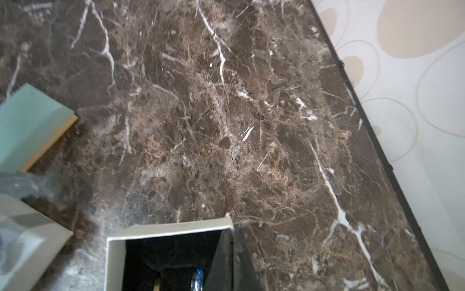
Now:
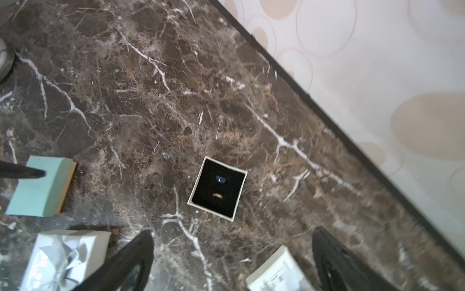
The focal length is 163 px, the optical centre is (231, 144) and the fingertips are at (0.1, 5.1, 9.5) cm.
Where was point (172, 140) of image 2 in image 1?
[202, 145]
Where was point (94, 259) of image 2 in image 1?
[23, 274]
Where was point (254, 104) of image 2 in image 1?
[320, 149]
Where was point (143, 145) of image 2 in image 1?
[165, 135]
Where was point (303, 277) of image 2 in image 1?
out of view
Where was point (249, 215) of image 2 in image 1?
out of view
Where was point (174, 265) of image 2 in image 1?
out of view
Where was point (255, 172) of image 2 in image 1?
[292, 244]
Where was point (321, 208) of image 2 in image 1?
out of view
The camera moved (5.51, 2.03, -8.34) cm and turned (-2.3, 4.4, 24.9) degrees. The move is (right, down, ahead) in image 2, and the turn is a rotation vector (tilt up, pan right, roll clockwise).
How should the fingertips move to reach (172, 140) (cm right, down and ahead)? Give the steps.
Match in image 1: (202, 145)
Lens distortion: small
Without the rotation = (202, 145) rotated by (2.3, -4.4, -24.9) degrees = (191, 154)
Disparity in x = 191 - 172 = 19 px
Pixels from centre = 191 - 231 = -40 px
Depth = (focal length * move right - pixels from centre * move ahead) / disparity = (163 * 5.51 - (-40) * (-8.34)) / 19 = (898.13 - 333.6) / 19 = 564.53 / 19 = 29.7 cm
Right of the camera = (x - centre x) * depth / focal length = (172 - 231) * 29.7 / 163 = -10.8 cm
Down from the camera = (y - centre y) * depth / focal length = (140 - 144) * 29.7 / 163 = -0.7 cm
From the fingertips = (right, down, depth) - fingertips = (-10.8, -0.7, 29.7) - (0.1, 5.1, 9.5) = (-10.9, -5.8, 20.2) cm
Between the fingers? no
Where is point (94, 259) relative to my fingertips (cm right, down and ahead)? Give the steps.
Match in image 1: (23, 274)
Lens distortion: small
Without the rotation = (23, 274) rotated by (2.3, -4.4, -24.9) degrees = (77, 355)
Disparity in y = 355 - 259 = 96 px
Pixels from centre = 355 - 144 = 211 px
Depth = (focal length * move down - pixels from centre * move ahead) / disparity = (163 * 2.03 - 211 * (-8.34)) / 96 = (330.89 - (-1759.74)) / 96 = 2090.63 / 96 = 21.8 cm
Right of the camera: about -18.5 cm
Down from the camera: about 14.4 cm
From the fingertips = (right, down, depth) - fingertips = (-18.5, 14.4, 21.8) - (0.1, 5.1, 9.5) = (-18.6, 9.3, 12.3) cm
Between the fingers? no
